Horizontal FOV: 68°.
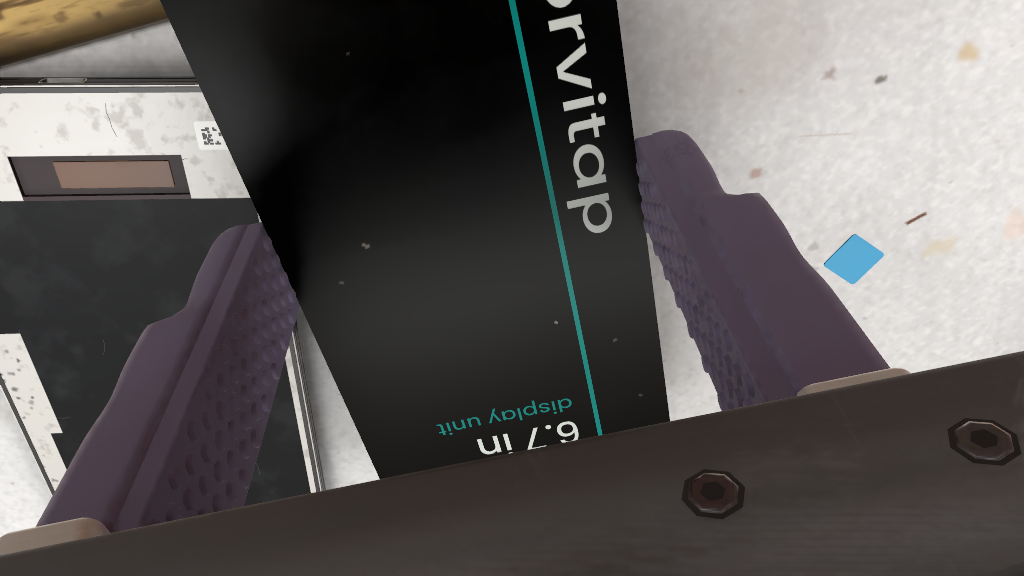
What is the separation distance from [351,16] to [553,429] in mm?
103

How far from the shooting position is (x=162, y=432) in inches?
3.98

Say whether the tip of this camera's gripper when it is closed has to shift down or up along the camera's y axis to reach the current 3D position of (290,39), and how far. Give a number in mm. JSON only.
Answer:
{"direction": "up", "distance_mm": 28}

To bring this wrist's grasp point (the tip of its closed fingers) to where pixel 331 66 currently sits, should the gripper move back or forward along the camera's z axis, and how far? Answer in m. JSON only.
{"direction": "back", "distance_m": 0.022}

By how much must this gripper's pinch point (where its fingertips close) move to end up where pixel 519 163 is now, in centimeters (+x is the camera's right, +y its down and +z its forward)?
(1.2, -1.0, -1.0)

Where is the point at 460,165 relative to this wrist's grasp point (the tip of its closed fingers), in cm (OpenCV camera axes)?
(0.1, -1.0, -1.0)

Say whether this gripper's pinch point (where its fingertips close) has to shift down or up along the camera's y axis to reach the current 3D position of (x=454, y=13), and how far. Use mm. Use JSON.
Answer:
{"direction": "up", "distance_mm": 32}

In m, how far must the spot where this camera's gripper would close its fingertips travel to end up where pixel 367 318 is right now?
0.029

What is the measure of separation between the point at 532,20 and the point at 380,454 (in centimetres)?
10.7

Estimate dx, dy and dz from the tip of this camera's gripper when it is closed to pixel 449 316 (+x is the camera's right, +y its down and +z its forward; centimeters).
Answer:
(-0.3, 1.9, 0.9)

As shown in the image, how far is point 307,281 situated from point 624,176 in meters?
0.066

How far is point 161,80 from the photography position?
5.87 inches

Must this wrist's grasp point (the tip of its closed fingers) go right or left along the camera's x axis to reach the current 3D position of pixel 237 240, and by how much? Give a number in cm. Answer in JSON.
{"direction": "left", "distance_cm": 4.1}

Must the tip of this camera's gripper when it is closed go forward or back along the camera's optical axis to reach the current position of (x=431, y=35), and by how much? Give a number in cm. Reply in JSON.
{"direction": "back", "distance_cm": 2.4}

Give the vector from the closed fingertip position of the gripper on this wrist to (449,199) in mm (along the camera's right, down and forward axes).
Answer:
(-1, -4, -7)

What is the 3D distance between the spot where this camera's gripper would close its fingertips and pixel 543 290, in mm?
23

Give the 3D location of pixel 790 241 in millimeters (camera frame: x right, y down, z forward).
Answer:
(39, -6, 106)

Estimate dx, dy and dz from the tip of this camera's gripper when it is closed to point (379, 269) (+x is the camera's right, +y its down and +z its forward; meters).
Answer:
(-0.016, 0.009, 0.001)

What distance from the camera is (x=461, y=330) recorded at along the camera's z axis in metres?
0.163

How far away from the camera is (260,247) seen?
14.3cm
